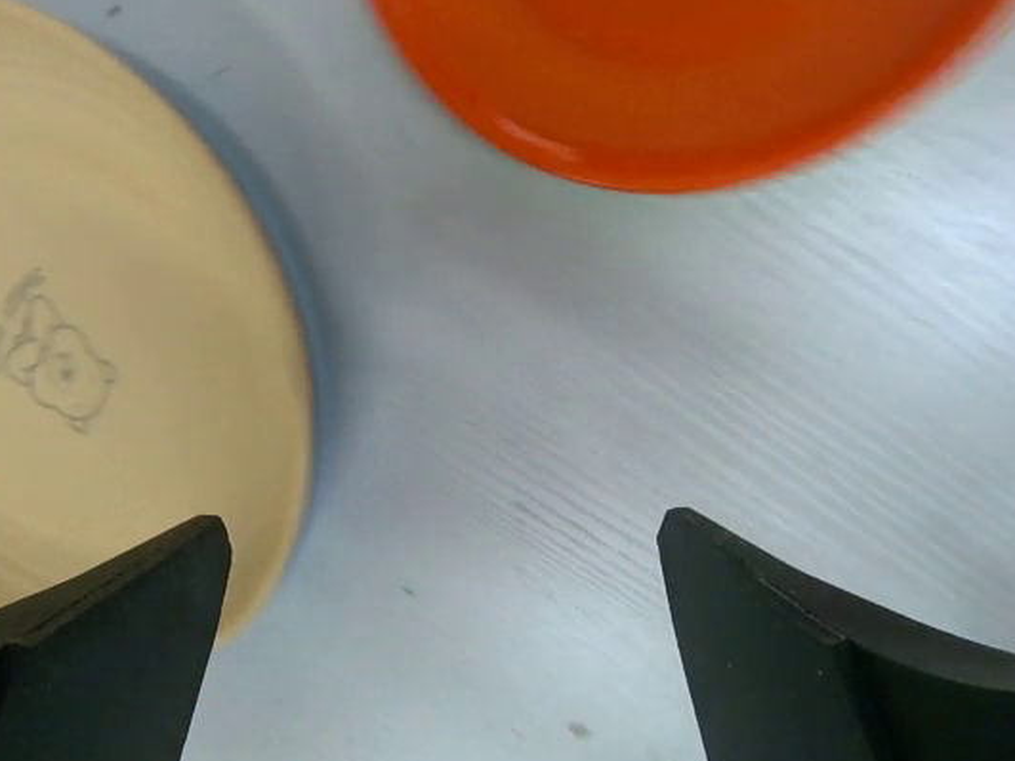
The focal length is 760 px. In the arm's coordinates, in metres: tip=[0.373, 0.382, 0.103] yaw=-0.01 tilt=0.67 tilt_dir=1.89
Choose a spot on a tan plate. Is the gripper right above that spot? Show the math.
Tan plate: pixel (81, 367)
Spot straight below the gripper: (516, 436)
Offset right in the image ≈ -0.143 m
Offset up in the image ≈ 0.018 m
Image right, in the arm's axes = (cos(yaw), sin(yaw)) = (cos(-0.01), sin(-0.01)) = (1.000, -0.010)
Image up, in the arm's axes = (-sin(yaw), cos(yaw)) = (0.010, 1.000)
Move = offset right × image right + offset up × image up = -0.143 × (1.000, -0.010) + 0.018 × (0.010, 1.000) = (-0.143, 0.019) m
Target = tip + move = (0.373, 0.382) + (-0.143, 0.019) = (0.230, 0.401) m
Distance to move = √((-0.143)² + 0.019²) = 0.144 m
Lined up (within 0.02 m)? 0.144 ≥ 0.02, so no
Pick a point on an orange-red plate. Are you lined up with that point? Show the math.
Orange-red plate: pixel (642, 79)
Spot straight below the gripper: (516, 436)
Offset right in the image ≈ 0.033 m
Offset up in the image ≈ 0.091 m
Image right, in the arm's axes = (cos(yaw), sin(yaw)) = (cos(-0.01), sin(-0.01)) = (1.000, -0.010)
Image up, in the arm's axes = (-sin(yaw), cos(yaw)) = (0.010, 1.000)
Move = offset right × image right + offset up × image up = 0.033 × (1.000, -0.010) + 0.091 × (0.010, 1.000) = (0.034, 0.091) m
Target = tip + move = (0.373, 0.382) + (0.034, 0.091) = (0.407, 0.473) m
Distance to move = √(0.034² + 0.091²) = 0.097 m
Lined up (within 0.02 m)? 0.097 ≥ 0.02, so no
